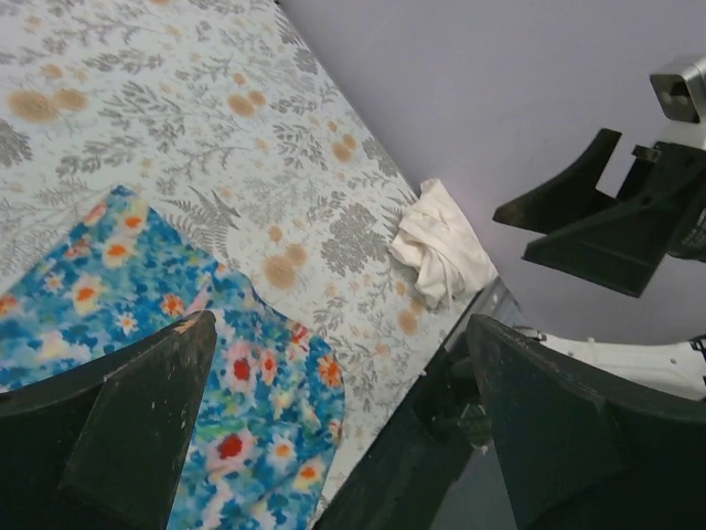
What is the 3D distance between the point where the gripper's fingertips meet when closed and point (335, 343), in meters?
0.41

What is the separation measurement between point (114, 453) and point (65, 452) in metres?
0.02

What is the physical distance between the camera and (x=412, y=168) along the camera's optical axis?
2.790 feet

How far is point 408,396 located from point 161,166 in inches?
17.05

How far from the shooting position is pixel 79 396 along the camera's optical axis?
0.08 m

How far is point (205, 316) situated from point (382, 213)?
1.985ft

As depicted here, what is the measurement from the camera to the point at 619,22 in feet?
1.94

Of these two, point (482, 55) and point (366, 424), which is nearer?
point (366, 424)

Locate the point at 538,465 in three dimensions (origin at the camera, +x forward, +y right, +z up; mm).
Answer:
(95, 43, -43)

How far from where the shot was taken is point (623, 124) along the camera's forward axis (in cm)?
63.7

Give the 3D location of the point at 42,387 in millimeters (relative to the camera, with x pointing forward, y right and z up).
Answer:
(83, -58, -23)

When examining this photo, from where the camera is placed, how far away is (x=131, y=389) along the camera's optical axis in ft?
0.30

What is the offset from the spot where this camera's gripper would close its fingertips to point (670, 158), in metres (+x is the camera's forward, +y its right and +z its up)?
(0.149, 0.229, 0.095)

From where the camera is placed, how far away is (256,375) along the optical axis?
0.45 metres

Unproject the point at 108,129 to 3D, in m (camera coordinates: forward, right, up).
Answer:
(0.485, -0.267, 0.157)

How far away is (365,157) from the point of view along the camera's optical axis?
2.512 ft

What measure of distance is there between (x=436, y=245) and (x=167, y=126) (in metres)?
0.42

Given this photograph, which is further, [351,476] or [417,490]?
[417,490]

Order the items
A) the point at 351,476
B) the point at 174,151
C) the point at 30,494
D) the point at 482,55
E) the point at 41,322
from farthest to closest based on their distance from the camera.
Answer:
the point at 482,55 > the point at 174,151 > the point at 351,476 > the point at 41,322 > the point at 30,494

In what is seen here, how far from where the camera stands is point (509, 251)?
828mm

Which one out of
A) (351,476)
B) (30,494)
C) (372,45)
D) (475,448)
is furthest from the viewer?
(372,45)

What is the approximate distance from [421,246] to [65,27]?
55.6 cm

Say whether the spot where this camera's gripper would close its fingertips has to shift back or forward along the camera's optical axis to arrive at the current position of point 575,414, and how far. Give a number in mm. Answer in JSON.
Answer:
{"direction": "back", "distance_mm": 70}

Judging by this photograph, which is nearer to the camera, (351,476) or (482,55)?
(351,476)

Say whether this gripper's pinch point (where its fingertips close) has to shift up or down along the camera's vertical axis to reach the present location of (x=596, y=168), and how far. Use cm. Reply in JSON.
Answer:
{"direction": "up", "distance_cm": 10.5}

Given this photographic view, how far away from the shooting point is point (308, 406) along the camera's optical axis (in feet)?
1.52

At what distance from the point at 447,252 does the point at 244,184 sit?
0.33 metres
